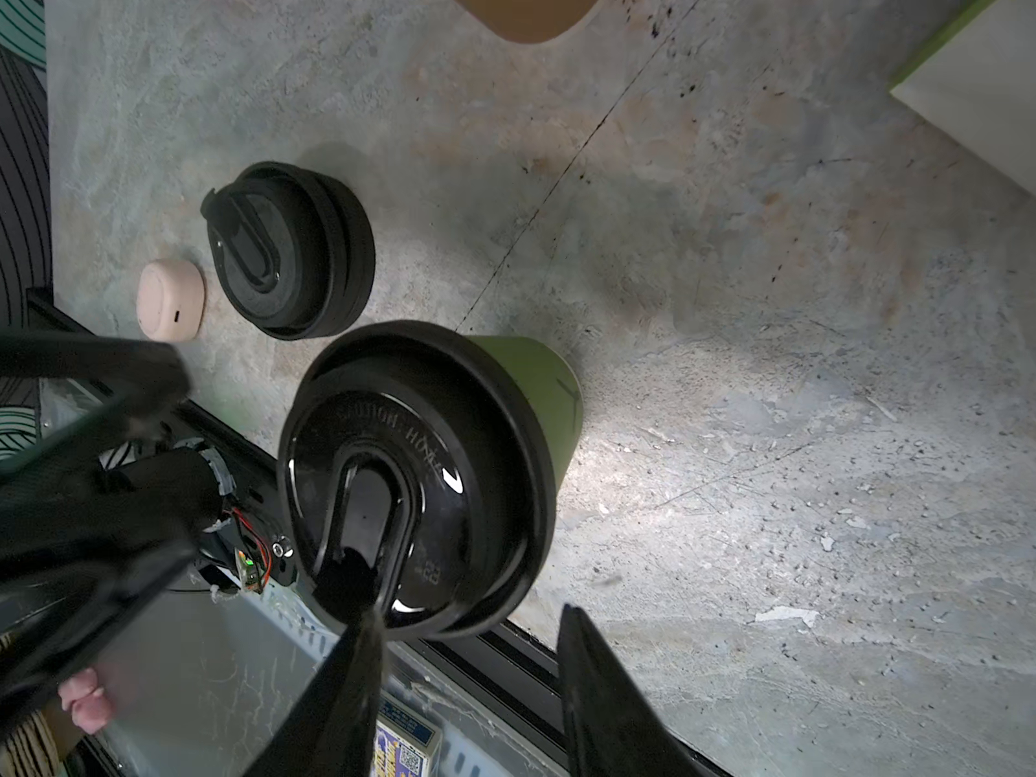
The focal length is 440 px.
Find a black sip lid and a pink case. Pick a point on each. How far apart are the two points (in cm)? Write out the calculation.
Black sip lid: pixel (413, 484), depth ≈ 10.7 cm
Pink case: pixel (169, 300), depth ≈ 30.3 cm
Offset across the image ≈ 20.9 cm
Depth offset = 30.3 − 10.7 = 19.6 cm
Total distance = √(offset across the image² + depth offset²) = √(20.9² + 19.6²) = 28.7 cm
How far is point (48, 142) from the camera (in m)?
0.422
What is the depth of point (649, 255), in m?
0.185
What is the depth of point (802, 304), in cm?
16.5
